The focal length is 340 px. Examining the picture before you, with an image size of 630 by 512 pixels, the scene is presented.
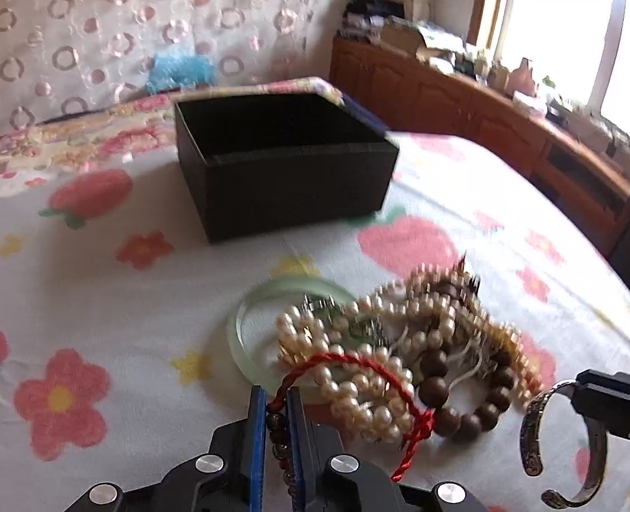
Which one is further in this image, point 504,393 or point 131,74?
point 131,74

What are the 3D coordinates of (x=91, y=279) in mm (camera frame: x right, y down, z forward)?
(-128, 9, 168)

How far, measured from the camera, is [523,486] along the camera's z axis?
0.117 m

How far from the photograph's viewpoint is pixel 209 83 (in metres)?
1.701

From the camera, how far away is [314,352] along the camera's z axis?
0.471 ft

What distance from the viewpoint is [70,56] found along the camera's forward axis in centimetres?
126.0

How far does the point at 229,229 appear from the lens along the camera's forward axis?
0.198 meters

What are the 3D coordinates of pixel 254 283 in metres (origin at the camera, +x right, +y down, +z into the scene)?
(-0.032, 0.015, 0.184)

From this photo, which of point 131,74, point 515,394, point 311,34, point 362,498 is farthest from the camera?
point 311,34

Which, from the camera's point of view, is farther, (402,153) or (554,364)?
(402,153)

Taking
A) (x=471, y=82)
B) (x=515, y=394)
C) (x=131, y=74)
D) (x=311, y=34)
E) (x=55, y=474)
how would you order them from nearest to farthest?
(x=55, y=474) < (x=515, y=394) < (x=471, y=82) < (x=131, y=74) < (x=311, y=34)

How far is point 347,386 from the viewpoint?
124 millimetres

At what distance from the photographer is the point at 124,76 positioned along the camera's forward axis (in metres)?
1.530

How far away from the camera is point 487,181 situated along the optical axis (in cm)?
35.2

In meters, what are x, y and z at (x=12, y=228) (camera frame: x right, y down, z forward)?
(-0.233, -0.034, 0.191)

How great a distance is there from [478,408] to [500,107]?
1.421 m

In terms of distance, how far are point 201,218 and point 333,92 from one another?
50.17 inches

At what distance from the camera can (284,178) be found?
19.2 centimetres

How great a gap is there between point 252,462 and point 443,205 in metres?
0.265

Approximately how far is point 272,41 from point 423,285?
2.098 m

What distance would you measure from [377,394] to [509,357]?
0.090m

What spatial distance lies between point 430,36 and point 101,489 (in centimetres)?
187.7

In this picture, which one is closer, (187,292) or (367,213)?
(187,292)
